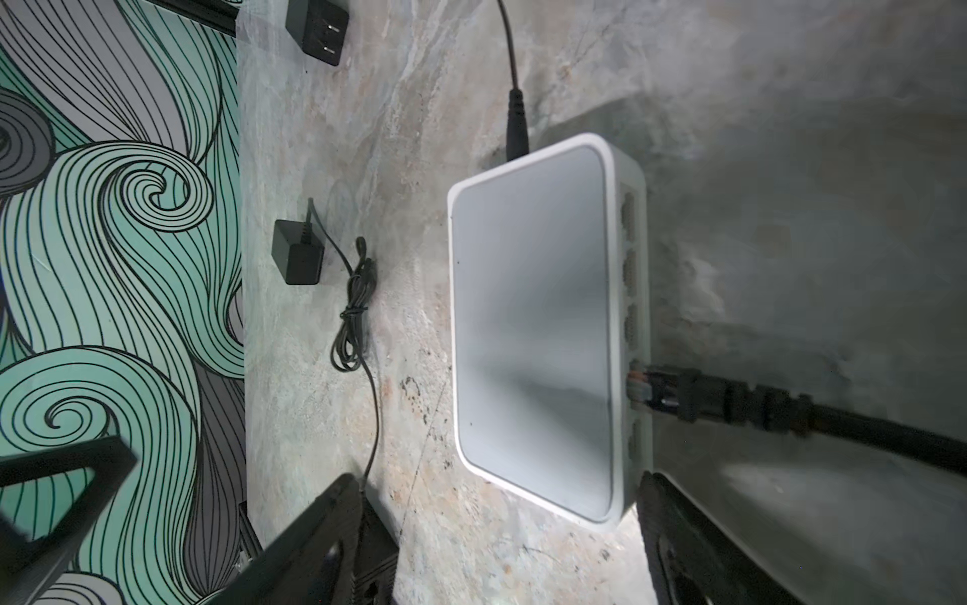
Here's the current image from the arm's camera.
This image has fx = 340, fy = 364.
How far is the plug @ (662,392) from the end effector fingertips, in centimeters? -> Around 5.2 cm to the plug @ (662,392).
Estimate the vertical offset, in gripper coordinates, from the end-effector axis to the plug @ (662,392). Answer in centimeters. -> Shift 2.8 cm up.
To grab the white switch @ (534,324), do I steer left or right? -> Pretty sure it's right.
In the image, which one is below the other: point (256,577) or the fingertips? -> In the image, point (256,577) is below the fingertips.
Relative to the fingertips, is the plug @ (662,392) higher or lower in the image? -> In the image, the plug @ (662,392) appears higher than the fingertips.
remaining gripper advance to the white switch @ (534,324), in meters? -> 0.028 m.
